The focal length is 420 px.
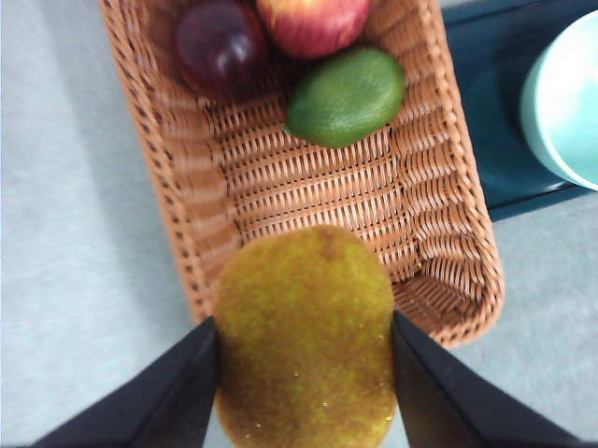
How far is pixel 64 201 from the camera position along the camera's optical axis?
31.9cm

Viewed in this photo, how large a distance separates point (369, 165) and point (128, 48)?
0.577 feet

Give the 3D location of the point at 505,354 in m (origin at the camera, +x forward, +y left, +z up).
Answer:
(0.342, -0.159, -0.104)

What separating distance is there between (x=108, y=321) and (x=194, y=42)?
21.5 cm

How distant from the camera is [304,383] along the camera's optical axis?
10.8 centimetres

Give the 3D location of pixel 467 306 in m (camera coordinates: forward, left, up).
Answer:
(0.277, -0.105, -0.053)

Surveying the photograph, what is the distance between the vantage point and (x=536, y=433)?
6.8 centimetres

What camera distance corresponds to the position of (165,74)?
28.0cm

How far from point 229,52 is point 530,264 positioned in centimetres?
27.4

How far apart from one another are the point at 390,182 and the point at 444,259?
0.223 ft

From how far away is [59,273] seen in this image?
32.3cm

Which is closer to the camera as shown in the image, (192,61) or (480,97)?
(192,61)

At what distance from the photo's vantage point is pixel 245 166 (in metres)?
0.312

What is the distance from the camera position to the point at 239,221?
316 millimetres

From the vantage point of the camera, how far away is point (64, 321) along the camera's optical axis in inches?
12.80

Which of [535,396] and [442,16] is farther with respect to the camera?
[535,396]

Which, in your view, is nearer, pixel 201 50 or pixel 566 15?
pixel 201 50

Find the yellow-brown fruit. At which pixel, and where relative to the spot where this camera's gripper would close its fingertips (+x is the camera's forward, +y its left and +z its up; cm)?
(304,336), offset (-1.2, 0.2, 0.0)
